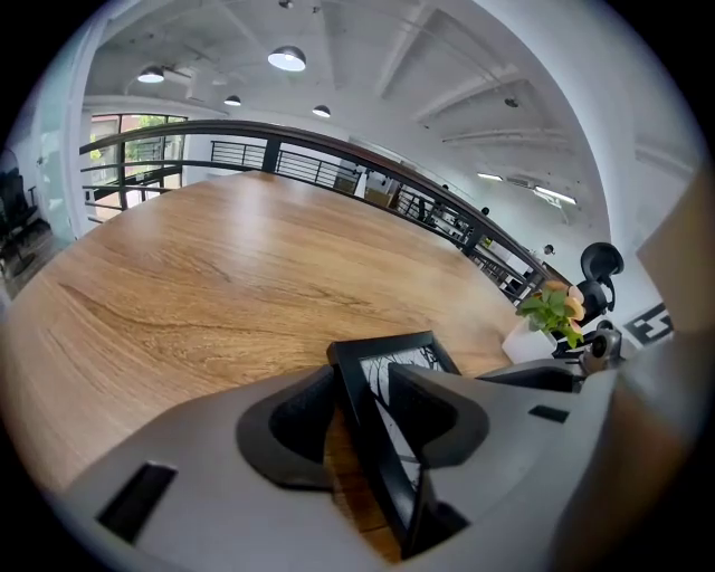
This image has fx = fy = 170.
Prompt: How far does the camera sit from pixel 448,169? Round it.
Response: 451 centimeters.

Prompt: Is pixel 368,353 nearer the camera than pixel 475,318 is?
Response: Yes.

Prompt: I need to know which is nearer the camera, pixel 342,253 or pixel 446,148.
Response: Pixel 342,253.

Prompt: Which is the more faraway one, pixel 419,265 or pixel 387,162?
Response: Pixel 387,162.

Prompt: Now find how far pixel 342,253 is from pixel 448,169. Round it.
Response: 641 centimeters.

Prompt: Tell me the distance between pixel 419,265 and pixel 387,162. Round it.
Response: 62 centimeters.

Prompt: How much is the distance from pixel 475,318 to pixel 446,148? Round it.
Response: 624 centimeters.

